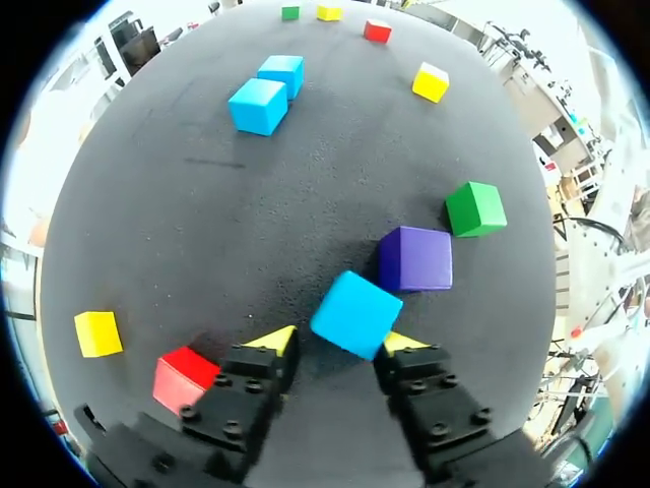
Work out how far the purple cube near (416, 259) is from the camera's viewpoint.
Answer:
3.7 inches
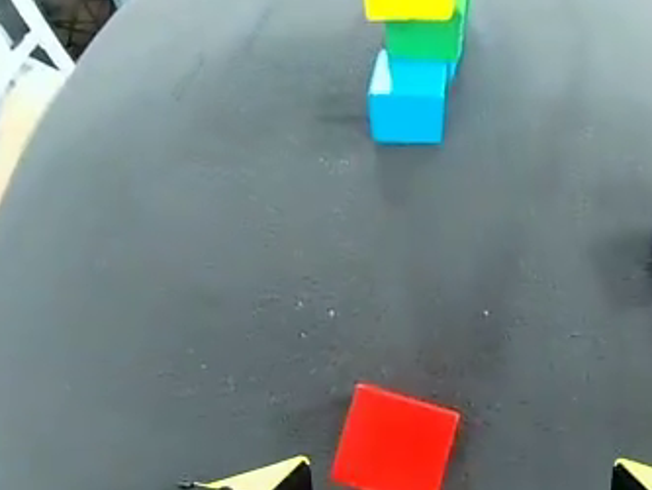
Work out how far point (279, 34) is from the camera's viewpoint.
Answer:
9.6 inches
